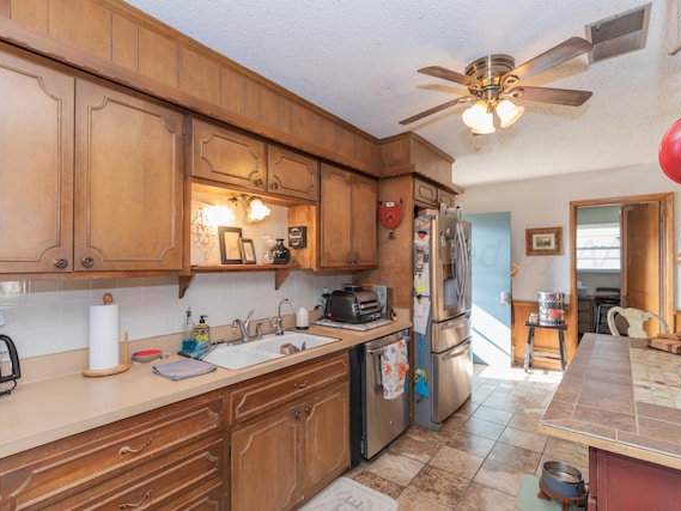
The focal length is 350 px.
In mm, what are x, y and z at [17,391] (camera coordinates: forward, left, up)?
(1354, 1256, -530)

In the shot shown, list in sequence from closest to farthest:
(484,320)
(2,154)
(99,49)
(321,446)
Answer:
(2,154) < (99,49) < (321,446) < (484,320)

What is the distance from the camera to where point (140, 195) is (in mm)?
1520

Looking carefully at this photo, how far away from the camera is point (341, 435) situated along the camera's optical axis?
2.20 meters

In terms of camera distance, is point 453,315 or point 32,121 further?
point 453,315

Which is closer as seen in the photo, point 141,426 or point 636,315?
point 141,426

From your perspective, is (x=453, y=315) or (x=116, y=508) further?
(x=453, y=315)

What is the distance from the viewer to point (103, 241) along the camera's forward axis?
4.62ft

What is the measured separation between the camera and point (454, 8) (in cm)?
148

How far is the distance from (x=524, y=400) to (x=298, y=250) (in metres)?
2.77

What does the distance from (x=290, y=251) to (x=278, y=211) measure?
0.32m

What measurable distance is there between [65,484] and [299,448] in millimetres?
1080

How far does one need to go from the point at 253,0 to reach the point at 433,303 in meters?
2.31

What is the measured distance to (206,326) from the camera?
2012 millimetres

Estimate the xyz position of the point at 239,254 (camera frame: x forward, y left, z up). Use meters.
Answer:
(2.26, 0.66, 0.01)

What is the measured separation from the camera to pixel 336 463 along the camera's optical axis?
2158 mm

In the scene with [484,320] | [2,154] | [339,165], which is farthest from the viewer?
[484,320]

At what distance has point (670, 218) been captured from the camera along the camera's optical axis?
3.76 meters

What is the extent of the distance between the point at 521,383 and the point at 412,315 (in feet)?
6.53

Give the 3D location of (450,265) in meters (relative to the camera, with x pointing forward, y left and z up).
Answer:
(3.05, -0.97, -0.08)

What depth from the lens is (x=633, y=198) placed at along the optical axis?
3957mm

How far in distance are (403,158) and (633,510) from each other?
2498mm

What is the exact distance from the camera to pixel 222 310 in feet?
7.25
